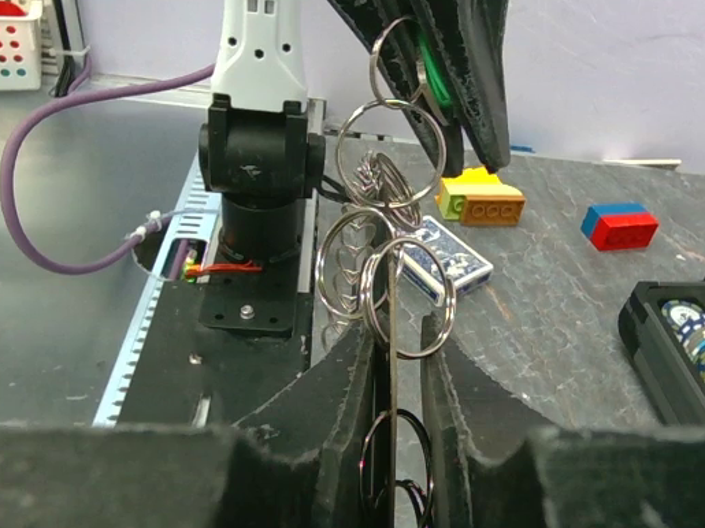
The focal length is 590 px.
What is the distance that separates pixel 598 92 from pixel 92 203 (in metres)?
0.62

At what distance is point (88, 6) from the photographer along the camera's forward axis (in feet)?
2.28

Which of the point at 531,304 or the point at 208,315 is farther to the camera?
the point at 531,304

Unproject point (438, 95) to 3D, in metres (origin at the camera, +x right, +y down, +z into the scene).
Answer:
(0.018, -0.036, 0.123)

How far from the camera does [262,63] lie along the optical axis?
1.290ft

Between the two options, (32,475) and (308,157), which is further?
(308,157)

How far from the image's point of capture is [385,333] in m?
0.12

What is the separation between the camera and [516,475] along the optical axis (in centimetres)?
3.9

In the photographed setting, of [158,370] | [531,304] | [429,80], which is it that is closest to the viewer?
[429,80]

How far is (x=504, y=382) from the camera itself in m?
0.45

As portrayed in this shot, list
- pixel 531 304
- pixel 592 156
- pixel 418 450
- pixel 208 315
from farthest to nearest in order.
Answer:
pixel 592 156, pixel 531 304, pixel 208 315, pixel 418 450

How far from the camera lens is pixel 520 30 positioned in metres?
0.70

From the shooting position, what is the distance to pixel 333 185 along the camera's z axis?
56.7 cm

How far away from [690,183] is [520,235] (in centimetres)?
30.2

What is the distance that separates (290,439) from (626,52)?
2.599 ft

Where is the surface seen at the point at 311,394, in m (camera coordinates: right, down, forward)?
(-0.006, 0.020, 0.092)

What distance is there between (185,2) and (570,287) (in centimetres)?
53.2

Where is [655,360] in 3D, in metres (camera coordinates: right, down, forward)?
(0.229, 0.073, 0.428)

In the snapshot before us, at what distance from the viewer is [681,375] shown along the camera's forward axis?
0.40m

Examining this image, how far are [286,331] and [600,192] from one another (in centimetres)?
43.3

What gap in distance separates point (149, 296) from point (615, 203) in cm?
46.0

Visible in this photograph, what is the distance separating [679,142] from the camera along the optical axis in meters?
0.80

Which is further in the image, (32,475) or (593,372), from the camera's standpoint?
(593,372)
